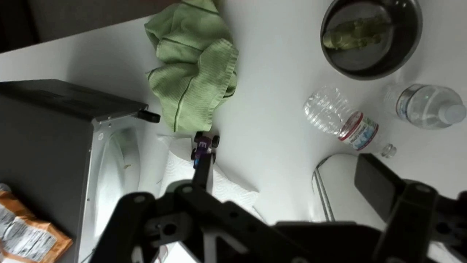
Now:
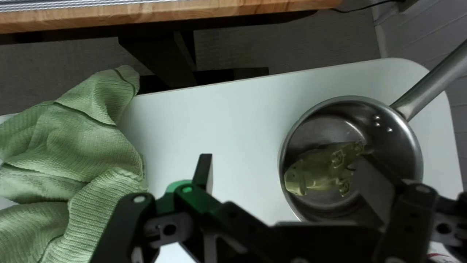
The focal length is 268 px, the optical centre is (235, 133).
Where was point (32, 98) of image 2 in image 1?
hidden
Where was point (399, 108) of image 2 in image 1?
out of view
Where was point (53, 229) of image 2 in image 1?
[190, 75]
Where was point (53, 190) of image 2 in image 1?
[186, 55]
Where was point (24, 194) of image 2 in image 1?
[171, 57]
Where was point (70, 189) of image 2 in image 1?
[195, 54]
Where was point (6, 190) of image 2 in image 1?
[163, 54]
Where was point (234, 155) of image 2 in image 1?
[291, 35]
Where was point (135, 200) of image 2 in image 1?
on the gripper
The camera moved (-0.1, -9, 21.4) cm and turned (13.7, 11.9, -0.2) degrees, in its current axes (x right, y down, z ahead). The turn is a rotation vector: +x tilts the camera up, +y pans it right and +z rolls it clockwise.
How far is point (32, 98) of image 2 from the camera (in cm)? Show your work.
In image 1: hidden, so can't triangulate
Estimated depth ~ 104.5 cm
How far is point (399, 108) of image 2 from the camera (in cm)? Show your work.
In image 1: out of view, so can't triangulate
Estimated depth ~ 28.7 cm
